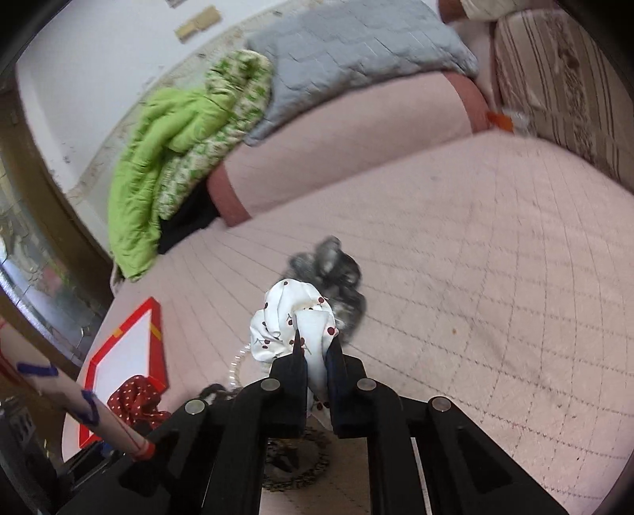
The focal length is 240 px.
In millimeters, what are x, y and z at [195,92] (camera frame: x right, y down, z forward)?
(-369, -571, 539)

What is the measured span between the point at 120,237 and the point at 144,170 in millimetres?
232

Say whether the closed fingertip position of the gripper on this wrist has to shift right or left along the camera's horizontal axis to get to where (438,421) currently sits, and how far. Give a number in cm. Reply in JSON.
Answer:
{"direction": "right", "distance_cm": 3.8}

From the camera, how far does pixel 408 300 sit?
0.21 m

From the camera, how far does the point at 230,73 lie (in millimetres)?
440

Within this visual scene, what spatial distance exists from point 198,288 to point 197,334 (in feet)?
0.42

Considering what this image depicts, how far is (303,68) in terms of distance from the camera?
42.0 centimetres

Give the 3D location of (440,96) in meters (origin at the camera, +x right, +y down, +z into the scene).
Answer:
(0.300, -0.420, 0.402)

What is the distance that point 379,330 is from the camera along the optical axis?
206 millimetres

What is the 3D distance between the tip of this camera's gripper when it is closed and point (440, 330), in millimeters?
115

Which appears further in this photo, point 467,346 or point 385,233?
point 385,233

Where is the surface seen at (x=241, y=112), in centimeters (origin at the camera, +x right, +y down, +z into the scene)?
(-17.5, -39.6, 48.4)

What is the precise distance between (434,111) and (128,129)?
1.10 meters

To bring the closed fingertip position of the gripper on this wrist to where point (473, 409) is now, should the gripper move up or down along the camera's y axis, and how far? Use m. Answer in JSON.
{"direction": "down", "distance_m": 0.055}

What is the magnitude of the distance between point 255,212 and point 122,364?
47.1 centimetres

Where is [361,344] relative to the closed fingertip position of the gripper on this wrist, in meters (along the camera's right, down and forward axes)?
(0.041, 0.025, 0.075)

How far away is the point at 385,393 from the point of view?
7.3 centimetres

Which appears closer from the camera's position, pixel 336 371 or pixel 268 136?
pixel 336 371

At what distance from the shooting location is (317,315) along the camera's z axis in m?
0.12

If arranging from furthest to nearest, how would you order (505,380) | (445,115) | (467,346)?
1. (445,115)
2. (467,346)
3. (505,380)

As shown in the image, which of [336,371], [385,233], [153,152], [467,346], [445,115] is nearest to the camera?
[336,371]

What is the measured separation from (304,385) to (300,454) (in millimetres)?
114

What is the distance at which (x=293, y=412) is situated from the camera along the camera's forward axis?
0.234 ft

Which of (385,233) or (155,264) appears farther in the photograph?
(155,264)

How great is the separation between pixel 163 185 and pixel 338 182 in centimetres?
54.6

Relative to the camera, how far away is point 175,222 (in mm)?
661

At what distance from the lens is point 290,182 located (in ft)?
1.81
